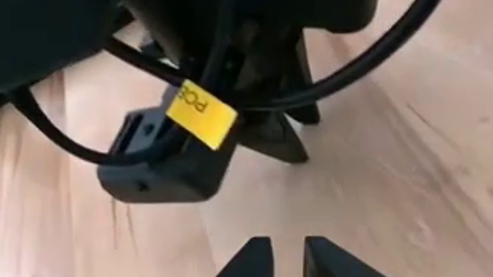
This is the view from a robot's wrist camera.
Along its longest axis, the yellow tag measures 0.02 m.
